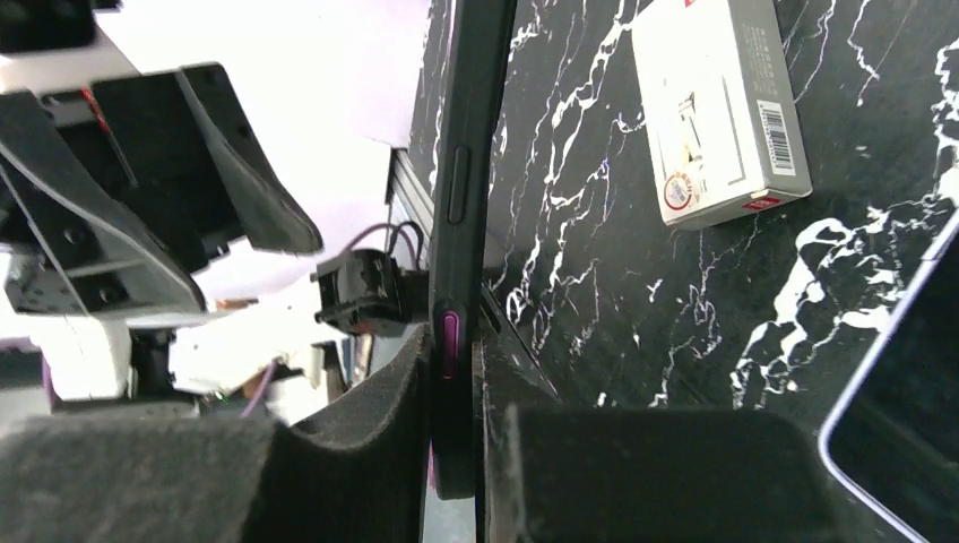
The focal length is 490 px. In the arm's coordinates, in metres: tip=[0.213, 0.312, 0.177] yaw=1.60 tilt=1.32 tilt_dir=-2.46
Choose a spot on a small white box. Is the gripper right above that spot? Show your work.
Small white box: pixel (731, 169)
Going straight down, the gripper lands at: (795, 315)
Offset right in the image ≈ -0.004 m
Offset up in the image ≈ 0.062 m
Image right, in the arm's axes = (cos(yaw), sin(yaw)) = (cos(1.60), sin(1.60)) = (-0.029, 1.000)
Image up, in the arm's axes = (-sin(yaw), cos(yaw)) = (-1.000, -0.029)
Move = offset right * image right + offset up * image up = -0.004 * (-0.029, 1.000) + 0.062 * (-1.000, -0.029) = (-0.062, -0.006) m
Goal = tip + move = (0.213, 0.312) + (-0.062, -0.006) = (0.151, 0.306) m
Distance to move = sqrt((-0.062)^2 + (-0.006)^2) = 0.062 m
Lined up (within 0.02 m)? 0.062 >= 0.02, so no
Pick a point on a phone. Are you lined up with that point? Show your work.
Phone: pixel (890, 429)
Going straight down, the gripper lands at: (795, 315)
Offset right in the image ≈ 0.041 m
Offset up in the image ≈ -0.037 m
Image right, in the arm's axes = (cos(yaw), sin(yaw)) = (cos(1.60), sin(1.60)) = (-0.029, 1.000)
Image up, in the arm's axes = (-sin(yaw), cos(yaw)) = (-1.000, -0.029)
Move = offset right * image right + offset up * image up = 0.041 * (-0.029, 1.000) + (-0.037) * (-1.000, -0.029) = (0.036, 0.042) m
Goal = tip + move = (0.213, 0.312) + (0.036, 0.042) = (0.249, 0.354) m
Distance to move = sqrt(0.036^2 + 0.042^2) = 0.055 m
Lined up (within 0.02 m)? 0.055 >= 0.02, so no
